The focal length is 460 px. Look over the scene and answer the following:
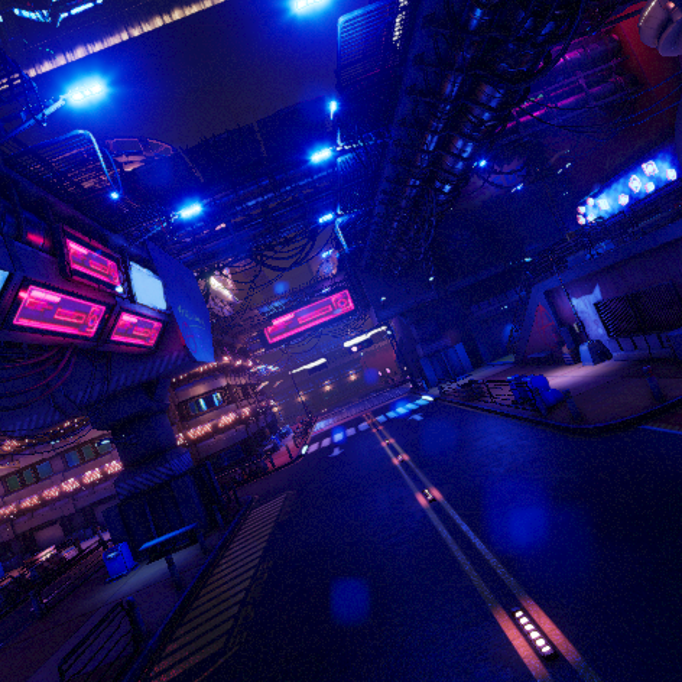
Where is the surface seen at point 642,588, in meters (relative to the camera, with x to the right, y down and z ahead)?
(4.30, 3.54, 6.71)

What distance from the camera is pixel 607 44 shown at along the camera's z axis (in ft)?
102

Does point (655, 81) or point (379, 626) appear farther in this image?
point (655, 81)

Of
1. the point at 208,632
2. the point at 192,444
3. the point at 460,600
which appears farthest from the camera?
the point at 192,444

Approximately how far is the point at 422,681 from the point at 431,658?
1.49 feet

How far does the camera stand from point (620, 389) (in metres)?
16.5

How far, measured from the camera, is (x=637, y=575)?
7016mm

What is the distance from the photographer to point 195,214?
30.0 m

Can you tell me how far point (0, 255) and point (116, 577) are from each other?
1450 cm

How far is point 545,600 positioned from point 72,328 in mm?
13819

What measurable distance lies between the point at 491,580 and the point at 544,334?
2217cm

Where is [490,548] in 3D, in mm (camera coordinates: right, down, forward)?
(3060, 4251, 9570)

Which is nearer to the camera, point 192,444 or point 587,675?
point 587,675

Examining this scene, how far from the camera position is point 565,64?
3092 cm

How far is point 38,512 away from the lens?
35.7 metres

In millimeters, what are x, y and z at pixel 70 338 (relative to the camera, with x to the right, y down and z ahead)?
(-8161, -73, 13747)

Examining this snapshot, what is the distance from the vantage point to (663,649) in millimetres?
5583

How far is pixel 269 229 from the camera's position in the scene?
29.8 meters

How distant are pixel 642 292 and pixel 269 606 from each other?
1792 centimetres

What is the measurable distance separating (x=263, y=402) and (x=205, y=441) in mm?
11804

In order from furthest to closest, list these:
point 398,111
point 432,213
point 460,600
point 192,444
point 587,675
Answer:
point 192,444
point 432,213
point 398,111
point 460,600
point 587,675

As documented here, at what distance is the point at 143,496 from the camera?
20636mm

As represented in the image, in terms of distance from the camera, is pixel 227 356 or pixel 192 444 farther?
pixel 227 356
